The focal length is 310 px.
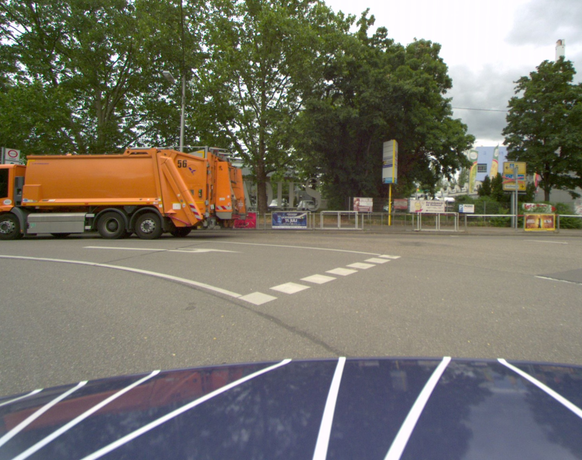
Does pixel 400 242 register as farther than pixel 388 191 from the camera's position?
No

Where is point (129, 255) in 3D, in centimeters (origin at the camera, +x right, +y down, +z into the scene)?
(-439, 65, 974)

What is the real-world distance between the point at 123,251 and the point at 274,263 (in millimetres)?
5096

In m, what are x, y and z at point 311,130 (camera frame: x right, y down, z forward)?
(1.38, -6.01, 18.34)

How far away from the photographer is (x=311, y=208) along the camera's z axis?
954 inches

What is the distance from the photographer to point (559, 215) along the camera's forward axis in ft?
55.4

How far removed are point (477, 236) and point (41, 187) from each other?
18.0m

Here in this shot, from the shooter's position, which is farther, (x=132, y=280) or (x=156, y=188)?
(x=156, y=188)

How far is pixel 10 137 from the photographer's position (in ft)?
65.6

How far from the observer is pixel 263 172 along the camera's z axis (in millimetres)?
21795

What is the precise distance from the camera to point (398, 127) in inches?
655

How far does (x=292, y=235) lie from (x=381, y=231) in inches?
188

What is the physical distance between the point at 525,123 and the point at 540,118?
1286 millimetres

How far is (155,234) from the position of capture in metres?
12.2

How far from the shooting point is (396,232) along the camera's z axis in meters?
15.6

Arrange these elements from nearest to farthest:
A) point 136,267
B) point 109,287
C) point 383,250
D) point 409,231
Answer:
1. point 109,287
2. point 136,267
3. point 383,250
4. point 409,231

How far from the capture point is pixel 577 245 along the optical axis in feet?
34.8

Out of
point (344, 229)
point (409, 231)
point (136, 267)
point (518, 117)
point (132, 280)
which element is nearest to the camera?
point (132, 280)

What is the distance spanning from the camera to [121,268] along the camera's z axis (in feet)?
25.9

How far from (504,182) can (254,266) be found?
1655cm

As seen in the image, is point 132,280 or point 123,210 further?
point 123,210

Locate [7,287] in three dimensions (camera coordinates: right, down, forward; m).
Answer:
(-5.01, 0.99, 6.73)

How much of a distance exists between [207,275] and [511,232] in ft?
53.1
